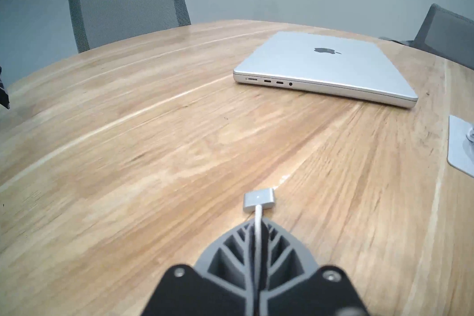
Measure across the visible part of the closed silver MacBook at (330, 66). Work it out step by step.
Actual size ~ 21.8 cm
Opposite edges: (250, 54), (403, 77)
Apparent size = sqrt((403 - 250)**2 + (77 - 54)**2) = 155 px
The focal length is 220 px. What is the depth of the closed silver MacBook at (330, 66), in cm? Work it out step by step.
Depth = focal length * actual size / apparent size = 220 * 21.8 / 155 = 30.9 cm
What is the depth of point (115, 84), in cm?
28.1
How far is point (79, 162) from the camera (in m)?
0.158
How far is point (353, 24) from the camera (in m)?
1.943
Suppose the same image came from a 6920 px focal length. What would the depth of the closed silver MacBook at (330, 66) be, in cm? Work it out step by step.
Depth = focal length * actual size / apparent size = 6920 * 21.8 / 155 = 973.3 cm
